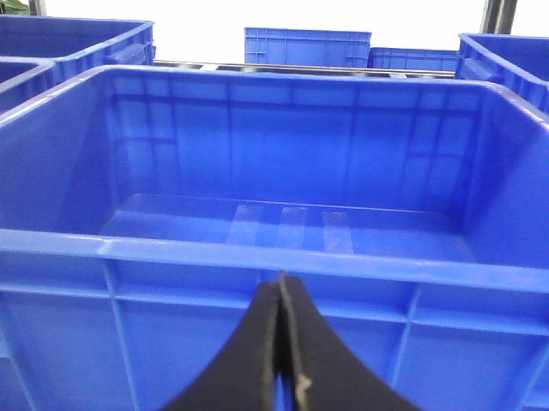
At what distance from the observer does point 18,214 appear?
1.079 ft

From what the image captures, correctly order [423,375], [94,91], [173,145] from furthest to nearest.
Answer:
[173,145]
[94,91]
[423,375]

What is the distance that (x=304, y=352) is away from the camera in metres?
0.078

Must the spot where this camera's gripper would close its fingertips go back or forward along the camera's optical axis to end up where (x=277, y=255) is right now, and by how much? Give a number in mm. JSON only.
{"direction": "forward", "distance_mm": 68}

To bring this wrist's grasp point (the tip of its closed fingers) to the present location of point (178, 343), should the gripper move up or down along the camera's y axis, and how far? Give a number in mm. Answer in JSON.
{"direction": "down", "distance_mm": 44}

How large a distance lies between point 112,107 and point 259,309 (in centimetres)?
43.0

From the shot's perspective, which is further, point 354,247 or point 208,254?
point 354,247

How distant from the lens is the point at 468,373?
8.30 inches

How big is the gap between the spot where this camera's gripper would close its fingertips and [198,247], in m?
0.081

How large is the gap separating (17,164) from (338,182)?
0.324 m

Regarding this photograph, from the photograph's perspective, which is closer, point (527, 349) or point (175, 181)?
point (527, 349)

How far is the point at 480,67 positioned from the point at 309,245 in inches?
14.85

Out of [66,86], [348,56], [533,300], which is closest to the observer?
[533,300]

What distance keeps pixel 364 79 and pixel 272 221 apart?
18.5 centimetres

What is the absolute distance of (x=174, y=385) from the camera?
235mm

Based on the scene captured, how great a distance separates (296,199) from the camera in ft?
1.689

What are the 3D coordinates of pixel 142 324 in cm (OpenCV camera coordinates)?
(-6.4, 6.4, 21.2)

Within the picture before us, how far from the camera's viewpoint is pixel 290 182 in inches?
19.86

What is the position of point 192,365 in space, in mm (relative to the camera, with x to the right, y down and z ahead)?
(-42, 90, 226)

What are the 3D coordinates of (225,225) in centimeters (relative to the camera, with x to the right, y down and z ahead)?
(-5.4, 3.4, 48.1)

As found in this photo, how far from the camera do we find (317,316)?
9.2cm

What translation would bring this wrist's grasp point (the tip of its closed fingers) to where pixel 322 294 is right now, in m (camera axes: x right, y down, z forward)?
(0.019, 0.012, 0.073)

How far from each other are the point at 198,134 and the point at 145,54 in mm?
306

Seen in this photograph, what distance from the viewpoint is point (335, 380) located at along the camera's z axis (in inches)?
2.70

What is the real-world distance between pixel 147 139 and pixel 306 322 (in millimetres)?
444

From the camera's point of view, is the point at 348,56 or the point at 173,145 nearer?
the point at 173,145

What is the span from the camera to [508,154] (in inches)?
15.26
